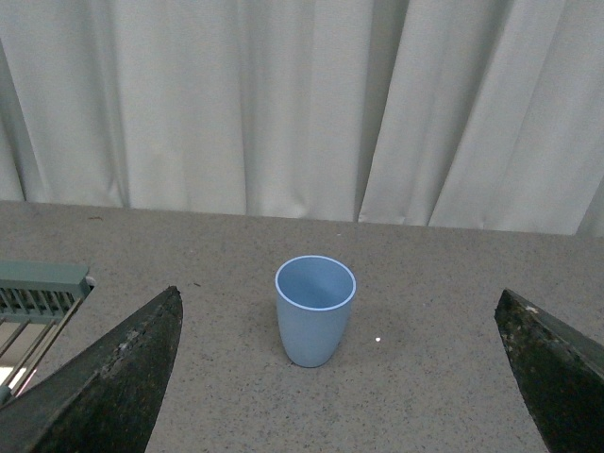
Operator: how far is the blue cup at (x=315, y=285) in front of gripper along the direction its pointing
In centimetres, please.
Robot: About 25.5 centimetres, forward only.
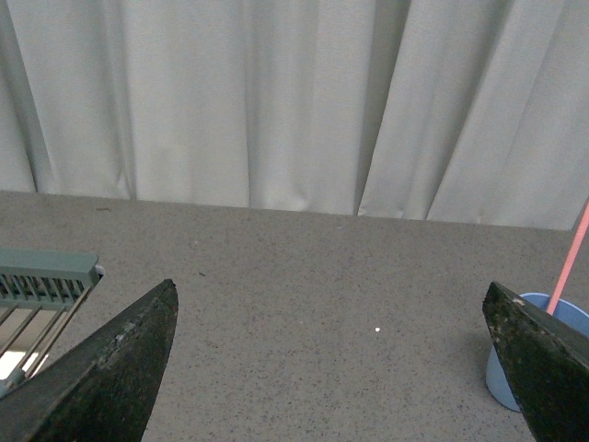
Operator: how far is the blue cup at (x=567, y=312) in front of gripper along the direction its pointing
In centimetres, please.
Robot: About 18.8 centimetres, forward only.
